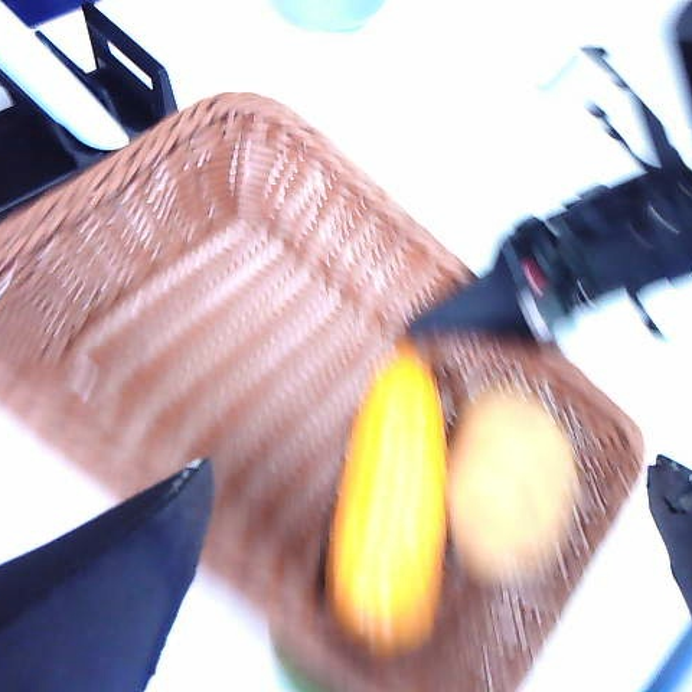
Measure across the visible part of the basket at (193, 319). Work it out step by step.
Physical size ≈ 17.8 cm
Edge pixels: (216, 495), (436, 243)
Size in pixels = sqrt((436 - 216)^2 + (495 - 243)^2) = 335 px
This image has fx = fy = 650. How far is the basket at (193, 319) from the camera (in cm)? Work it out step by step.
Distance = focal length * physical size / size in pixels = 650 * 17.8 / 335 = 34.5 cm
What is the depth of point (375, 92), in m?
0.631
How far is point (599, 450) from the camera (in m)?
0.357
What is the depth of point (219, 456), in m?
0.345
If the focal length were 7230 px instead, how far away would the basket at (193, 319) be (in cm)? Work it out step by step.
Distance = focal length * physical size / size in pixels = 7230 * 17.8 / 335 = 384.2 cm
